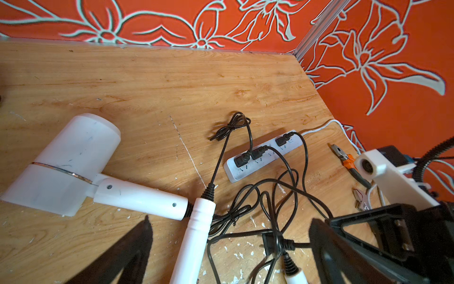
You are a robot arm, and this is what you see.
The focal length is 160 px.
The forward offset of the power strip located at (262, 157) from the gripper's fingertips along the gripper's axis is 233 millimeters.
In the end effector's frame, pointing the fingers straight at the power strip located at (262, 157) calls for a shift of 73 millimeters right and 109 millimeters down.
